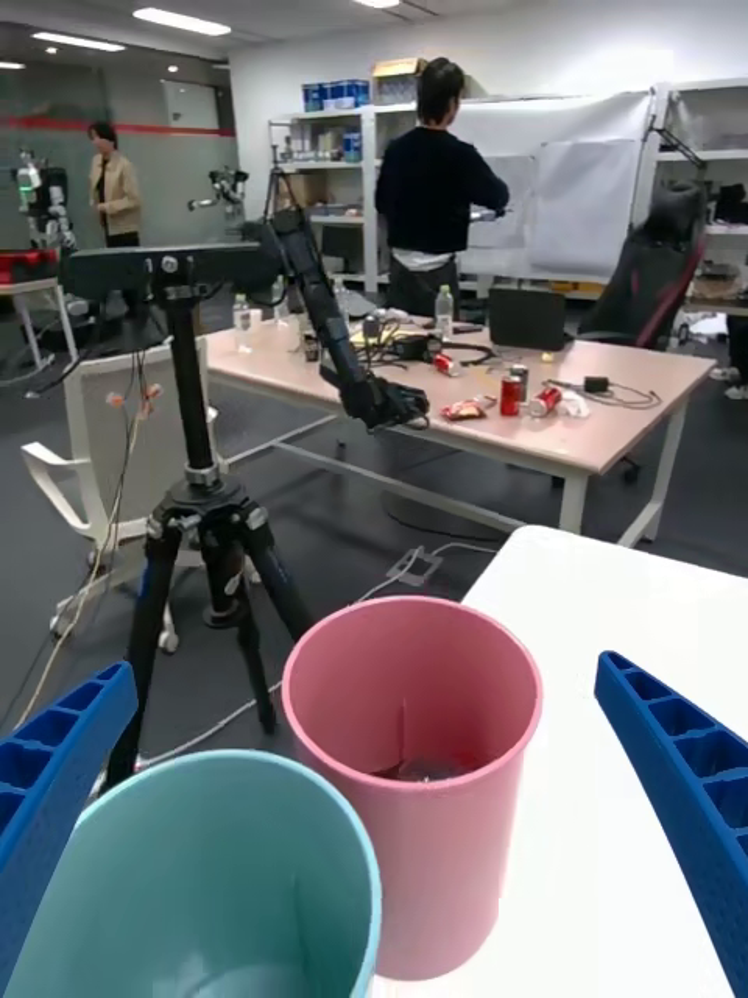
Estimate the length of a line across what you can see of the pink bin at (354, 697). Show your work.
Real span ~ 25.7 cm
Edges: (377, 601), (495, 923)
Span in pixels = sqrt((495 - 377)**2 + (923 - 601)**2) = 343 px
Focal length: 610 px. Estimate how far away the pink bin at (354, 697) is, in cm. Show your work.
Distance from the camera = focal length * real span / span in pixels = 610 * 25.7 / 343 = 45.7 cm
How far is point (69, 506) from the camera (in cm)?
186.3
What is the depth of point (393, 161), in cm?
281.7
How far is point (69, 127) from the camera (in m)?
5.881
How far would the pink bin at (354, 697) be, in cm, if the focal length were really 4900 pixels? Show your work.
Distance from the camera = focal length * real span / span in pixels = 4900 * 25.7 / 343 = 367.1 cm
